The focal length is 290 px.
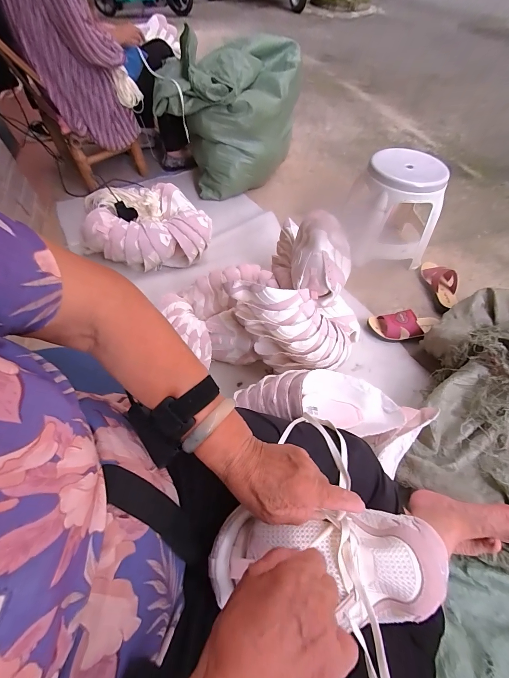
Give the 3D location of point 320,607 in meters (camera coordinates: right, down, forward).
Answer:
(0.045, 0.181, 0.199)

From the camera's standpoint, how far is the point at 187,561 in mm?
316

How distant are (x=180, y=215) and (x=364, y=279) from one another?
697mm

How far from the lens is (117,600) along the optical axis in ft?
0.706

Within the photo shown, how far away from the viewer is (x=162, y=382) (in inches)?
10.45

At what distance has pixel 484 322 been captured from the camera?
30.69 inches

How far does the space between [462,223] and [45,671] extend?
63.78 inches

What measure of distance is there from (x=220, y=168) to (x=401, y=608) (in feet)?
4.603

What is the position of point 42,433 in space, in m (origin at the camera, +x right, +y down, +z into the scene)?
(-0.124, 0.055, 0.172)

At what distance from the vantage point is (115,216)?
3.270ft

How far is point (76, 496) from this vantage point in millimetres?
181

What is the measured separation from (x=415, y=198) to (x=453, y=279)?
0.323m

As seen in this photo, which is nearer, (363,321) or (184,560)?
(184,560)

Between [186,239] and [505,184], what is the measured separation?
1.620 meters

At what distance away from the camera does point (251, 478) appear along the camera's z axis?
26.4cm

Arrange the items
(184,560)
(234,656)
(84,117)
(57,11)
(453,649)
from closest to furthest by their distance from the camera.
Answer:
(234,656) → (184,560) → (453,649) → (57,11) → (84,117)

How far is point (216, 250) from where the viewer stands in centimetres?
113.5

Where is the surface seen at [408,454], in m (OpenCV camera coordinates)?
(0.342, 0.256, 0.654)

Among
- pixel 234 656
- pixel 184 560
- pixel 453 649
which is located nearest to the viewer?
pixel 234 656

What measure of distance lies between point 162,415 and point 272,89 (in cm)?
138.7

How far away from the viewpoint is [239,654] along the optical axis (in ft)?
0.602

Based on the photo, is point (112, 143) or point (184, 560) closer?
point (184, 560)

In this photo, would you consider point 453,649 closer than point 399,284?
Yes
